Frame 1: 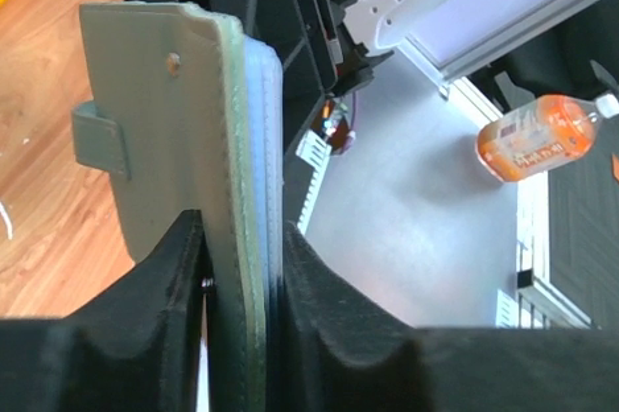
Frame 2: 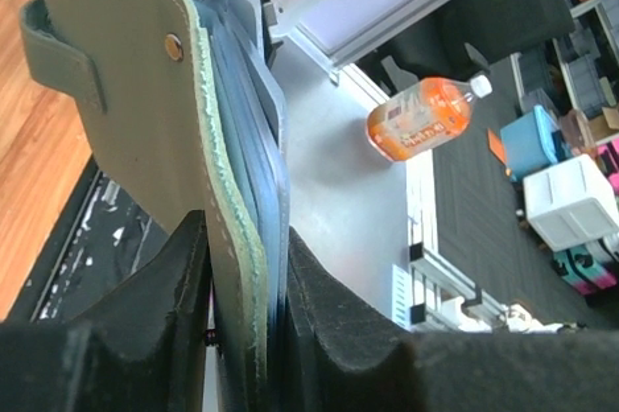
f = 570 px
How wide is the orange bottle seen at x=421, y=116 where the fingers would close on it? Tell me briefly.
Around 10.5 cm across.
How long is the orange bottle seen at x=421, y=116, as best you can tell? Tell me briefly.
Around 20.7 cm long.
